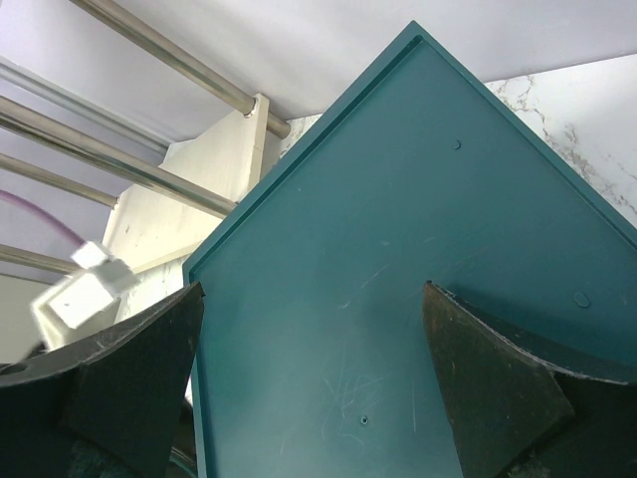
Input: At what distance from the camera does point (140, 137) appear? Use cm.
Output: 87.8 cm from the camera.
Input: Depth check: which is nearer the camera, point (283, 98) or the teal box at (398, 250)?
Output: The teal box at (398, 250).
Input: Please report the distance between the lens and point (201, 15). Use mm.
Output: The camera is 401 mm from point (201, 15).
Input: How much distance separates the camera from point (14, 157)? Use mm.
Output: 715 mm or so.
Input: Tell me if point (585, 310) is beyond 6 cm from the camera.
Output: yes
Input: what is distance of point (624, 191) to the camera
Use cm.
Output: Depth: 25.7 cm.
